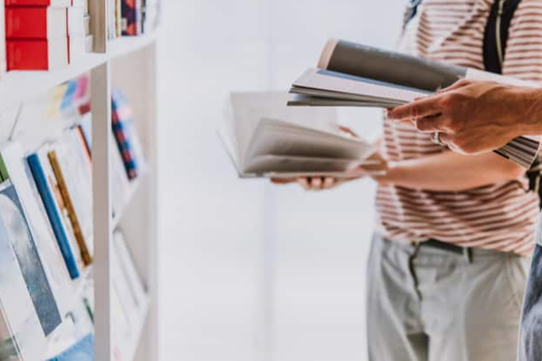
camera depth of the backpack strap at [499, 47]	2.032 m
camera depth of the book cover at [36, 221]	1.788 m
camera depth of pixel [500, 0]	2.037 m
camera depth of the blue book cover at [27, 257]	1.697 m
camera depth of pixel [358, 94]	1.711 m
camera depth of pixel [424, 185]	2.094 m
